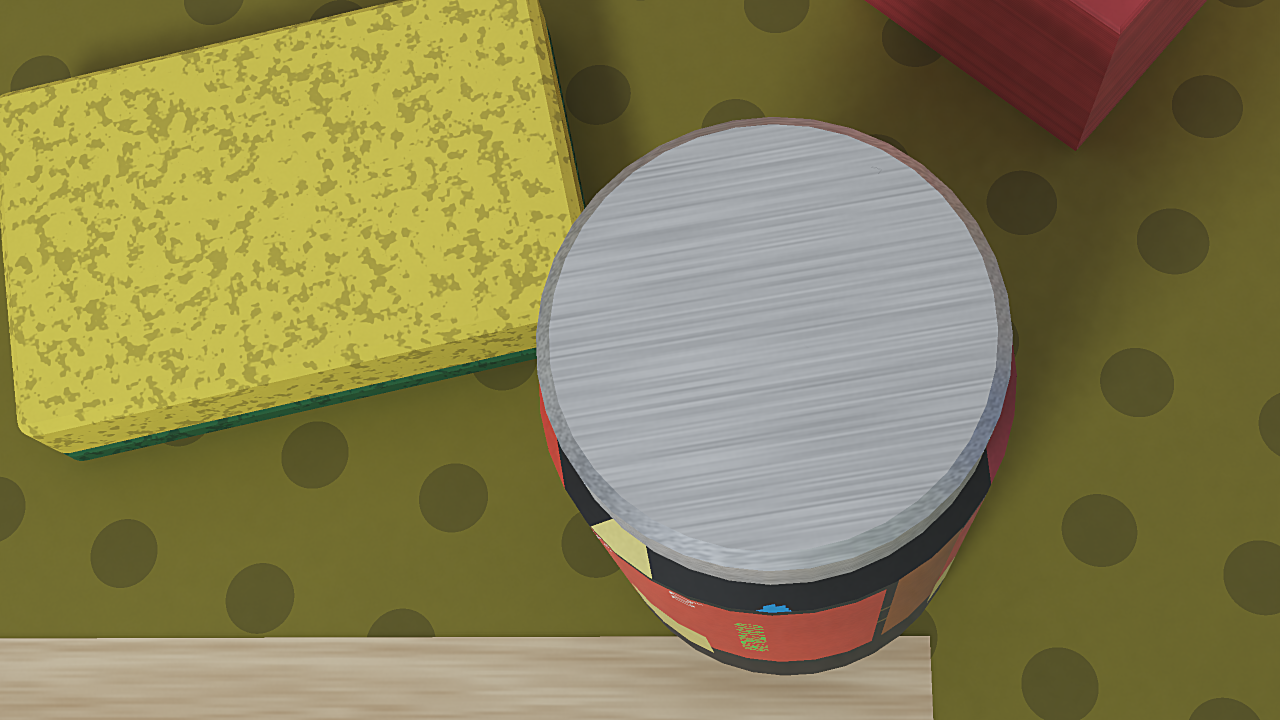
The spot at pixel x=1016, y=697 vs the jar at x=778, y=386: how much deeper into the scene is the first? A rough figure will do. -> 0.10 m
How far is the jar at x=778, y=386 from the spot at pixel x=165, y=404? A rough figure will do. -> 0.15 m
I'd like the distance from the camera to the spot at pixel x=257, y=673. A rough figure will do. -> 0.31 m
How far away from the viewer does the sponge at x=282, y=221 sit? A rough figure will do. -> 0.31 m
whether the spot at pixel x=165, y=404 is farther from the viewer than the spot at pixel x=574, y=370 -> yes
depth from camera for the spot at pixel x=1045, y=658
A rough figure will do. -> 0.30 m
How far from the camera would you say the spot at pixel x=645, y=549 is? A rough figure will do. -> 0.21 m
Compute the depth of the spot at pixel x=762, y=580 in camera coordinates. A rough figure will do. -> 0.20 m
